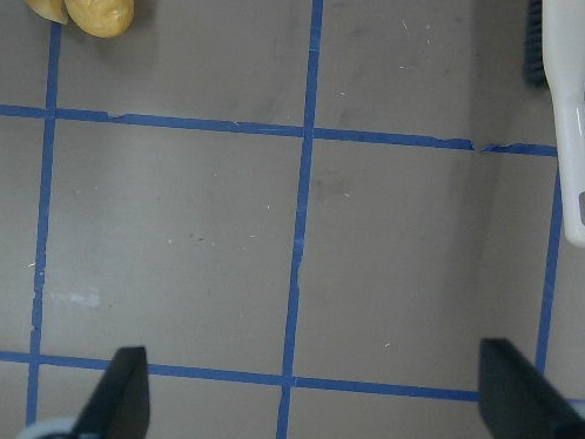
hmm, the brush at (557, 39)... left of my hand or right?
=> right
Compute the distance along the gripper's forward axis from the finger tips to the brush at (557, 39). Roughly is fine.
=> 0.30 meters
